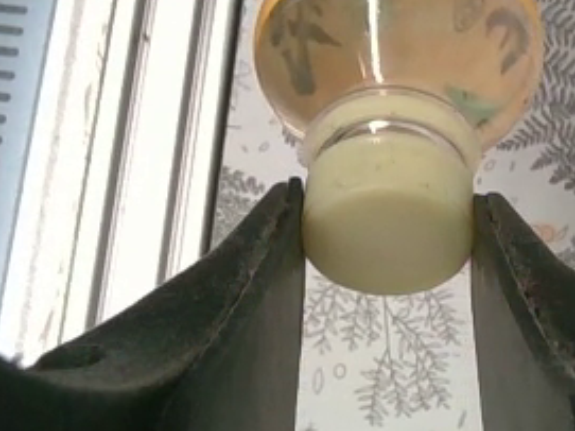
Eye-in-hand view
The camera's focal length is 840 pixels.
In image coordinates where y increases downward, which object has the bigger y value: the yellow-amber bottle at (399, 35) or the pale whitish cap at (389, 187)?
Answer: the pale whitish cap
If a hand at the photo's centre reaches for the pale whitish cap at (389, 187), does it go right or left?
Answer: right
